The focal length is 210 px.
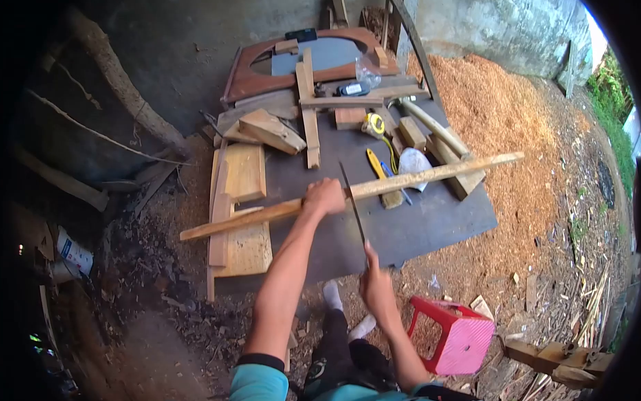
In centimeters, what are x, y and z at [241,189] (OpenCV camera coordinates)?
(-21.0, -3.1, 53.2)

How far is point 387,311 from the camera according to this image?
1.064 ft

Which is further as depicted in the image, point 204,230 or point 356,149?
point 356,149

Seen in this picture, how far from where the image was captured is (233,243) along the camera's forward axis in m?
0.47

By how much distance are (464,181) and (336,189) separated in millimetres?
351

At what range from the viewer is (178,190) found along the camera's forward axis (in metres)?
1.41

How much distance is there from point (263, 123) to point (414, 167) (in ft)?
1.38

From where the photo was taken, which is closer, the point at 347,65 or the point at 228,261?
the point at 228,261

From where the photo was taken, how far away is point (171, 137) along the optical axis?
44.52 inches

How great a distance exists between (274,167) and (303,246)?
1.071 feet

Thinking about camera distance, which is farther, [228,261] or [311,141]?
[311,141]

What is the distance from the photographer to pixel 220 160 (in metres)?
0.56

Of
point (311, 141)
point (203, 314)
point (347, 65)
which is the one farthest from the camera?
point (203, 314)

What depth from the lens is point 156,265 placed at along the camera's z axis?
128.9 centimetres

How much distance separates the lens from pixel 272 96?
689mm

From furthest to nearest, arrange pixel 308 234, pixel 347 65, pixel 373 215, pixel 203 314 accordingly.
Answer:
pixel 203 314
pixel 347 65
pixel 373 215
pixel 308 234

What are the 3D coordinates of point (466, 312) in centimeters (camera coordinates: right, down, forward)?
(82.0, 62.8, 85.3)

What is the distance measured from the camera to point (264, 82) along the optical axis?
72.3 cm

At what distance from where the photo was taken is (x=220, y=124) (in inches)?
27.35

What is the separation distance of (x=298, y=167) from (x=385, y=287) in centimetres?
37.8

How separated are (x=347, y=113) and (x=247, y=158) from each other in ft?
1.05

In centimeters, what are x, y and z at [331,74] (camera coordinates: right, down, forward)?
(3.9, -47.1, 69.2)

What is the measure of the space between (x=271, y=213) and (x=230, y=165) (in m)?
0.24
